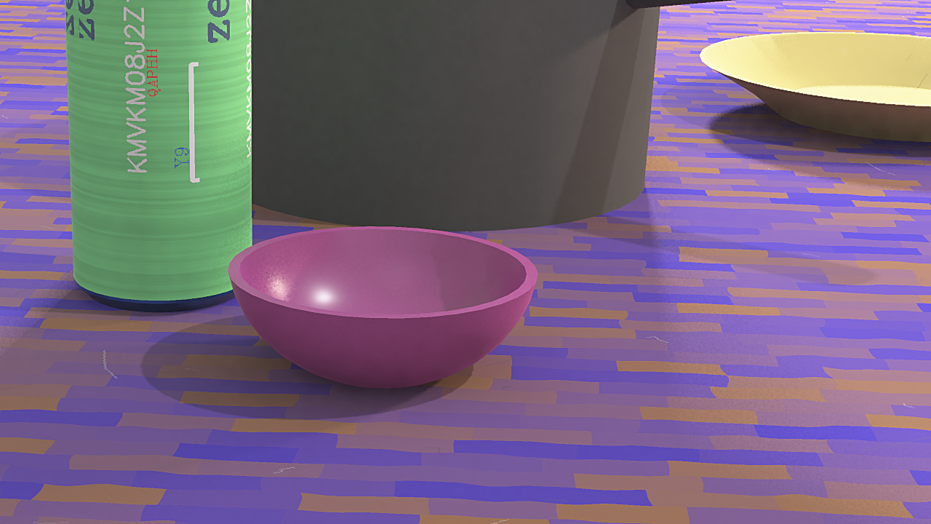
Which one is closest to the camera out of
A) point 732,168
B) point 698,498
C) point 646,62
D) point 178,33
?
point 698,498

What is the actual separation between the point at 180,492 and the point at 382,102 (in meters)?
0.227

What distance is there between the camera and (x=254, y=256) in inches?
19.55

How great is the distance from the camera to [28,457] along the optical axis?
425 millimetres

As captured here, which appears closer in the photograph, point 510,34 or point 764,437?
point 764,437

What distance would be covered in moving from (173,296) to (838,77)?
454 mm

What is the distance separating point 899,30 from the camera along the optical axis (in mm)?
1058

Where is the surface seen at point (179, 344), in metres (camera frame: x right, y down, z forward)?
(-0.079, 0.023, 0.503)

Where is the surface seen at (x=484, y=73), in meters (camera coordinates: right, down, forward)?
(0.006, -0.063, 0.605)

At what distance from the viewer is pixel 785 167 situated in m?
0.725

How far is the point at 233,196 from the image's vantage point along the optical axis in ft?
1.731

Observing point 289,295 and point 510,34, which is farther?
point 510,34

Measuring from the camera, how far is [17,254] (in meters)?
0.579

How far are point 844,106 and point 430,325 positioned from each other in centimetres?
35.8

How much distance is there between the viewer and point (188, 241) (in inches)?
20.49

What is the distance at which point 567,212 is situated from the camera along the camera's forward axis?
635mm

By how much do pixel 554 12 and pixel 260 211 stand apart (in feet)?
0.410

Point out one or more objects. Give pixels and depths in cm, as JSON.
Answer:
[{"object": "bowl", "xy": [382, 287], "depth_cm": 51.9}]
